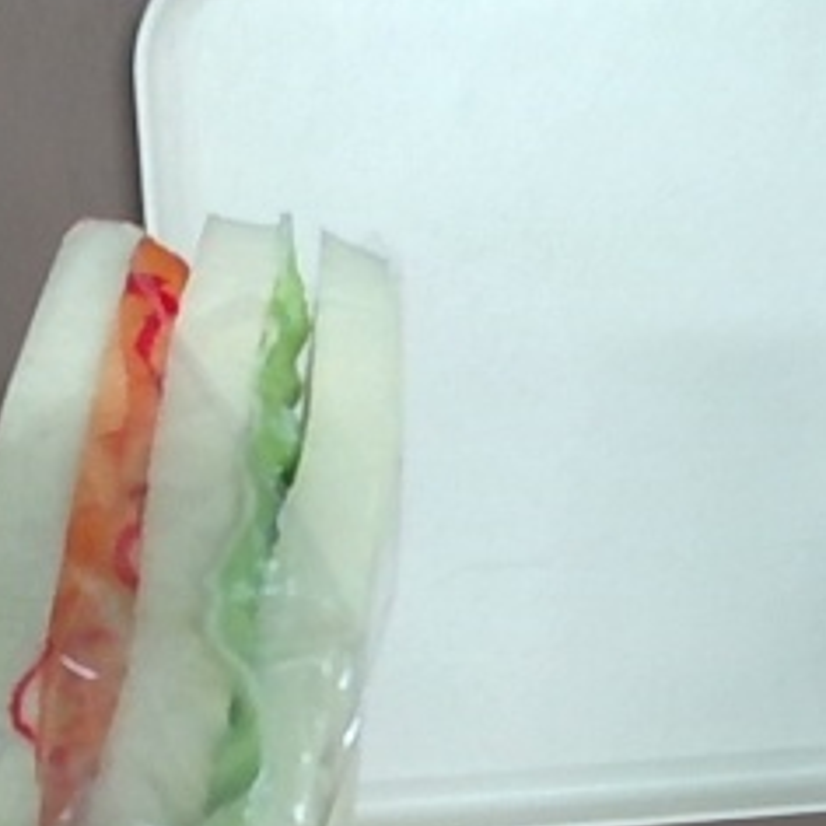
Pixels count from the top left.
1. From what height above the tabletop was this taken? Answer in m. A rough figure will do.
0.39
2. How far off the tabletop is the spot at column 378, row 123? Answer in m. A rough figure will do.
0.00
